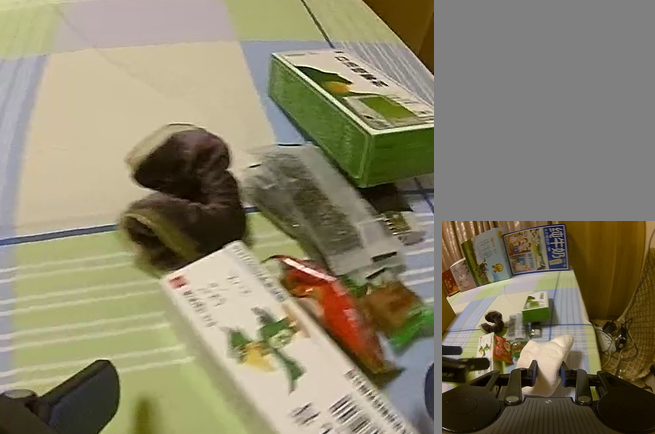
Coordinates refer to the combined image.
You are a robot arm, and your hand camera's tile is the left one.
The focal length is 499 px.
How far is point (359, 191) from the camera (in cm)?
25.8
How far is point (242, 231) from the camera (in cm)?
22.5
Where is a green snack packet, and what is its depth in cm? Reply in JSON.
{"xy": [407, 317], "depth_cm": 20.9}
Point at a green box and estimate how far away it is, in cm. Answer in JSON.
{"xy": [361, 116], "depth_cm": 23.9}
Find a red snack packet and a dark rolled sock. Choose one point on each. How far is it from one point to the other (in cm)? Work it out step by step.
Red snack packet: at (341, 303), depth ≈ 18.9 cm
Dark rolled sock: at (187, 203), depth ≈ 20.5 cm
Difference in the image plane ≈ 7.3 cm
Depth difference = 20.5 - 18.9 = 1.6 cm
Total distance = √(difference in the image plane² + depth difference²) = √(7.3² + 1.6²) = 7.5 cm
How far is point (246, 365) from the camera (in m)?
0.169
